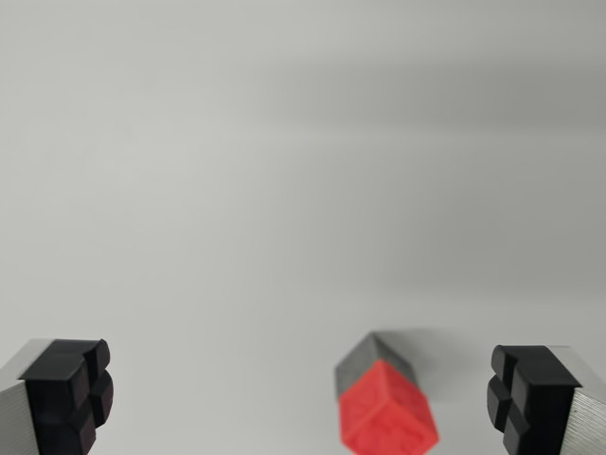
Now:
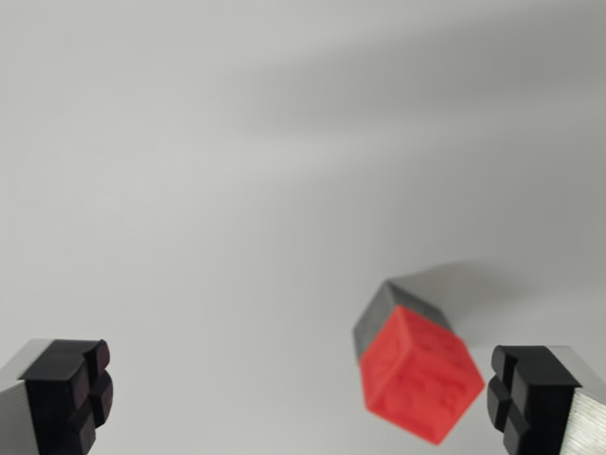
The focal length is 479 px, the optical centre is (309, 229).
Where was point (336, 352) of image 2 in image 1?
[316, 384]
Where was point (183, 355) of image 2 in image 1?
[184, 364]
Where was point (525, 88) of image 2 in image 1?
[513, 202]
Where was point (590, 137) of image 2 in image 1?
[557, 250]
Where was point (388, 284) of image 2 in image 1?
[373, 336]
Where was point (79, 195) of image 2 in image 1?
[126, 213]
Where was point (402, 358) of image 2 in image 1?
[379, 407]
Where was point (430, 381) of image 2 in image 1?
[397, 429]
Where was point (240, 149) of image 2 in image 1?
[272, 202]
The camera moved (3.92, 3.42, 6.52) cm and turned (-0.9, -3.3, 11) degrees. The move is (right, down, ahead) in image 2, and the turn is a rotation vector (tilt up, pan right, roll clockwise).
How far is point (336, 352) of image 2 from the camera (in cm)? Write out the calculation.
Match in image 1: (316, 384)
Lens distortion: small
Without the rotation = (316, 384) rotated by (0.9, 3.3, -11) degrees = (372, 370)
Parallax in x = 372 − 336 = 36 px
Pixels from centre = 372 − 309 = 63 px
Depth = (focal length × move right − pixels from centre × move ahead) ÷ parallax = (479 × 3.92 − 63 × 6.52) ÷ 36 = (1877.68 − 410.76) ÷ 36 = 1466.92 ÷ 36 = 40.7 cm
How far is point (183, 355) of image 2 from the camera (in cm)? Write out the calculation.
Match in image 1: (184, 364)
Lens distortion: small
Without the rotation = (184, 364) rotated by (0.9, 3.3, -11) degrees = (240, 373)
Parallax in x = 240 − 183 = 57 px
Pixels from centre = 240 − 309 = -69 px
Depth = (focal length × move right − pixels from centre × move ahead) ÷ parallax = (479 × 3.92 − (-69) × 6.52) ÷ 57 = (1877.68 − (-449.88)) ÷ 57 = 2327.56 ÷ 57 = 40.8 cm
